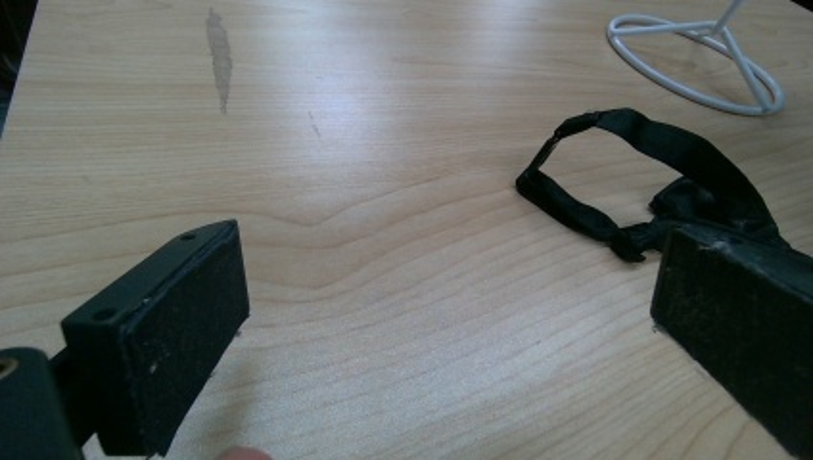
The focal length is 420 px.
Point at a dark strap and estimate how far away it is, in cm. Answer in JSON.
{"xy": [712, 198], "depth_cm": 17.4}
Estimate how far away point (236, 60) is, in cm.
19.4
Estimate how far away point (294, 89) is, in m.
0.189
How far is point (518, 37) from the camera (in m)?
0.282
